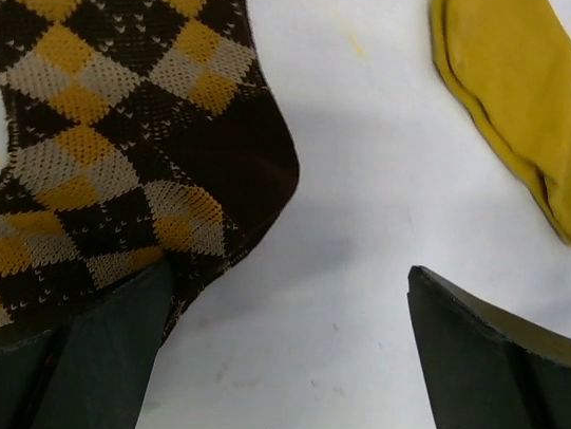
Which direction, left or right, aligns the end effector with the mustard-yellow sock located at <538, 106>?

right

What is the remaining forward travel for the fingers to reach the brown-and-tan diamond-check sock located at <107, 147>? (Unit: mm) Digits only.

14

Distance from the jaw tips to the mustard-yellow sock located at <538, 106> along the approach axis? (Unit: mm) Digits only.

138

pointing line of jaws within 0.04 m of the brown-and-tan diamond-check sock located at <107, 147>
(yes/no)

No

